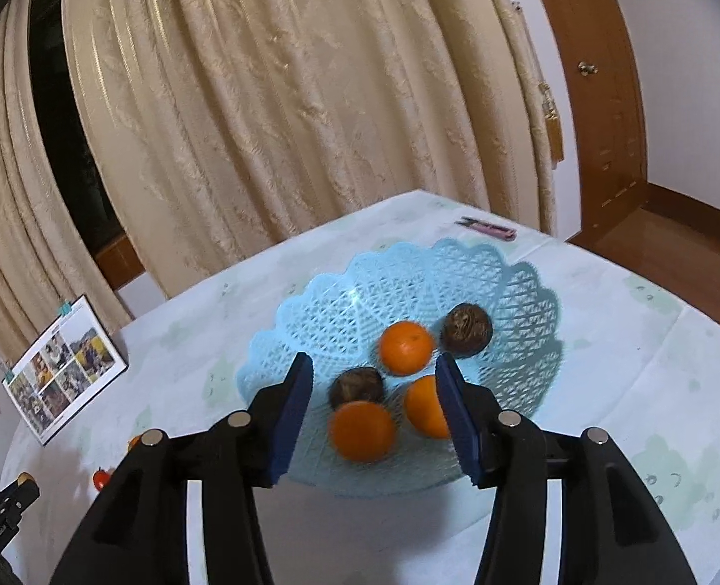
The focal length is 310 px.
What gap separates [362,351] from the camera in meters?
0.260

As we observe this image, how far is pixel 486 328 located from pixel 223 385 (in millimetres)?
253

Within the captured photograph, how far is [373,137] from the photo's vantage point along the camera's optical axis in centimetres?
73.0

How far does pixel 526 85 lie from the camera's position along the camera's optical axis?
2.085 feet

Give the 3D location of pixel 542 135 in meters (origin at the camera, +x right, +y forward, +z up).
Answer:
(0.540, 0.710, 0.464)

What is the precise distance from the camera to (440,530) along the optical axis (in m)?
0.123

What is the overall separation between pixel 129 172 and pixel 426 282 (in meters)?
0.703

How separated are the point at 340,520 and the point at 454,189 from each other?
0.841 metres

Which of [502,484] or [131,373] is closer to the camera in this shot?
[502,484]

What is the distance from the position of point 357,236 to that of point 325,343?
242mm

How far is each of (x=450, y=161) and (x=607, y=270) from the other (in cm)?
64.4

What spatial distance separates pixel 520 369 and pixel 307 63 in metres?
0.656

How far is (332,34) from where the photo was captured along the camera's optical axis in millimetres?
564

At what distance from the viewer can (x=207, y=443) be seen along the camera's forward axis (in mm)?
67

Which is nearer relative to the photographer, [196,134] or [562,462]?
[562,462]

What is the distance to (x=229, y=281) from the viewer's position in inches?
18.84

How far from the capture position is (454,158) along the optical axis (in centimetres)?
75.7

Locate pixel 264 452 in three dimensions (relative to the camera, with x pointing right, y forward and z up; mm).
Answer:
(-25, 70, -42)

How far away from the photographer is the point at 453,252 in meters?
0.248

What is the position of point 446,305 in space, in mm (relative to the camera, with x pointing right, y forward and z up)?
(72, 252, -11)

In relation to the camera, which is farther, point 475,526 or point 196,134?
point 196,134

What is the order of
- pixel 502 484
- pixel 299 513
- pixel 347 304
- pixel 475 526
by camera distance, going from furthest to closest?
pixel 347 304 > pixel 299 513 > pixel 475 526 > pixel 502 484

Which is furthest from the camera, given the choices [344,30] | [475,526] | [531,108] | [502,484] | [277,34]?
[531,108]
